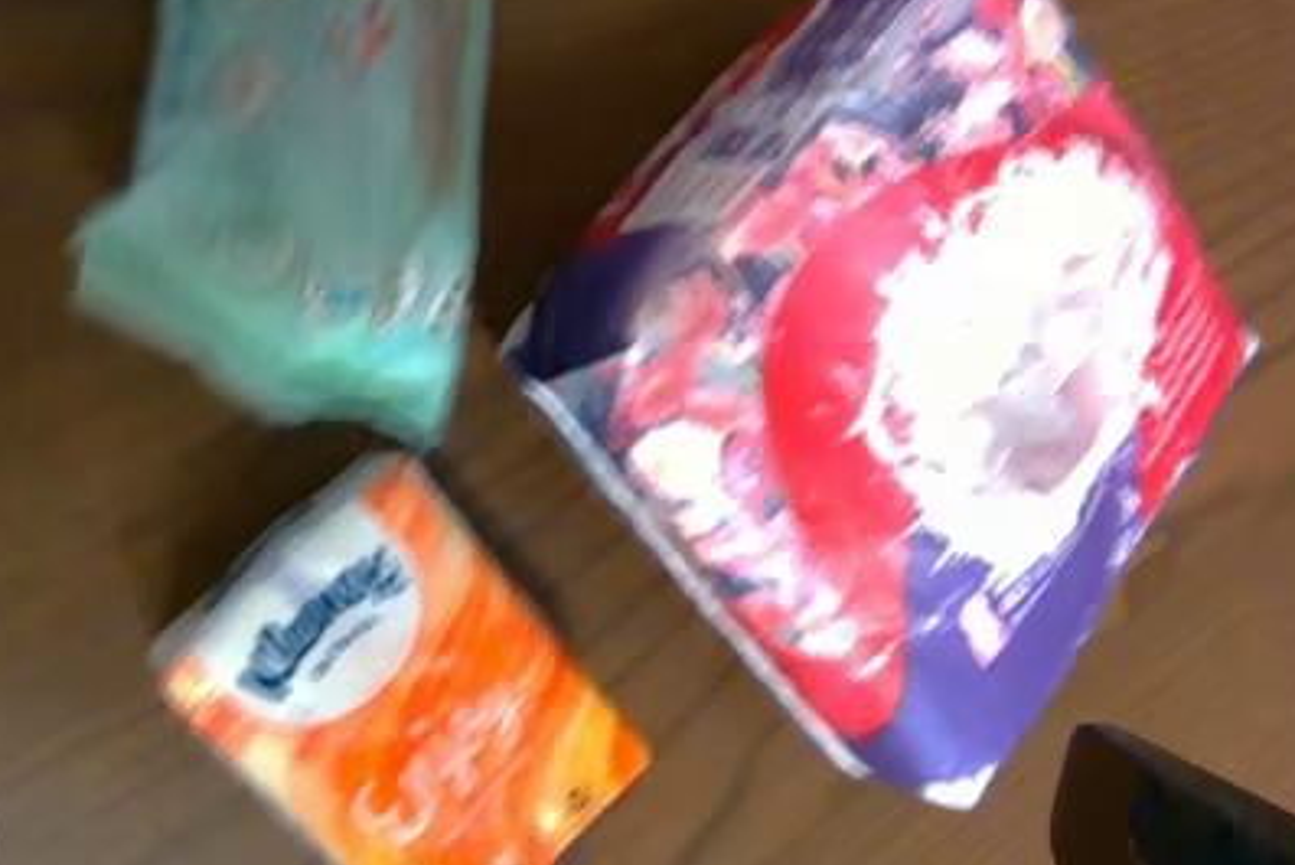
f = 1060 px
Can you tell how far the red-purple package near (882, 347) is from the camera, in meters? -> 0.175 meters.
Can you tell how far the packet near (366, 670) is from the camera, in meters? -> 0.167 meters.
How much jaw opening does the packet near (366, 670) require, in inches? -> 2.0 inches.
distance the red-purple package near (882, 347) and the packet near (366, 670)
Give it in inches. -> 3.9 inches.
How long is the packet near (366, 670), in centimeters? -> 7.3 centimeters.
